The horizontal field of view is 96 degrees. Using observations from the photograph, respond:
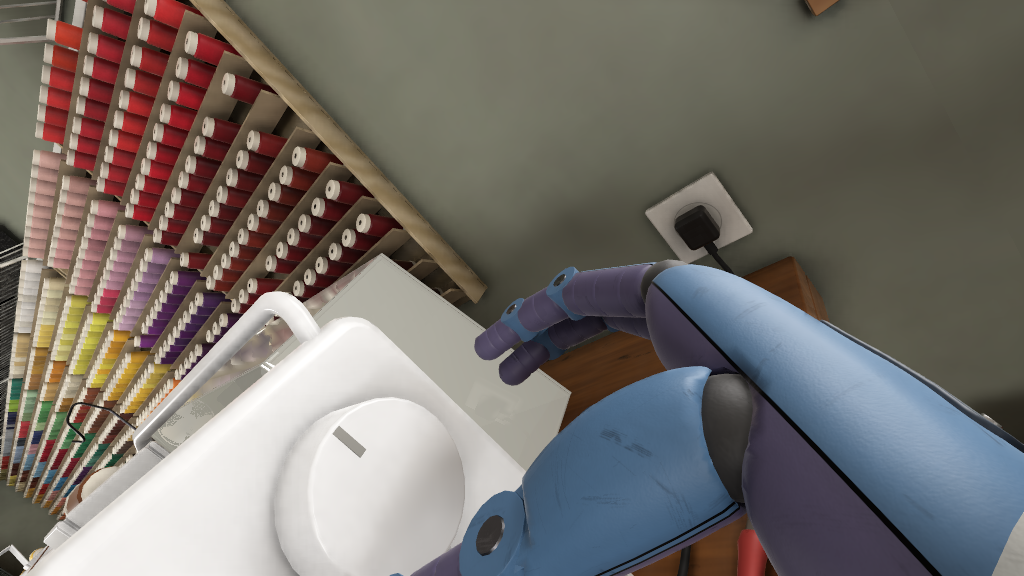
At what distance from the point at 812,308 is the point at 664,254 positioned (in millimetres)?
167

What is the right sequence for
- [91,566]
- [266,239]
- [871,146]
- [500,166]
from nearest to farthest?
[91,566] < [871,146] < [500,166] < [266,239]

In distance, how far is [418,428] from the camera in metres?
0.215

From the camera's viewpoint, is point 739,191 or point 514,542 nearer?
point 514,542

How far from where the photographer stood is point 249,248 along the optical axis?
748 mm

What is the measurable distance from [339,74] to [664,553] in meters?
0.634

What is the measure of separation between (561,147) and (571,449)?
0.488 m

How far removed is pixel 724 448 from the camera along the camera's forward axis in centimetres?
7.7

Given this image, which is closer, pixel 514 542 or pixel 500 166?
pixel 514 542

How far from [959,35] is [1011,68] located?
50 millimetres

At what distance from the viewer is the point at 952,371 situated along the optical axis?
1.741 feet

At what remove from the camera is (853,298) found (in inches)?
20.54

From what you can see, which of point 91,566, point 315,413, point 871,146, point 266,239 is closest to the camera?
point 91,566

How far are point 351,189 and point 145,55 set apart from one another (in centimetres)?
29.9

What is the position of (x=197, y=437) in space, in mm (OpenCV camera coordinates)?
(-123, 59, 183)

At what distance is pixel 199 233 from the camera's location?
2.449ft

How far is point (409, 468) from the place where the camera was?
20.3 centimetres

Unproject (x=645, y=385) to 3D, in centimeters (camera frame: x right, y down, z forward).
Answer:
(2.6, 1.9, 8.9)

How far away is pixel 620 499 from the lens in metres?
0.082

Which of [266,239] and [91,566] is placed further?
[266,239]

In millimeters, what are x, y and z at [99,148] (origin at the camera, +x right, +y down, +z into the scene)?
(-645, -218, 727)

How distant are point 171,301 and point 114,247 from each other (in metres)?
0.131

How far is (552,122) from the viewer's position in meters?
0.524
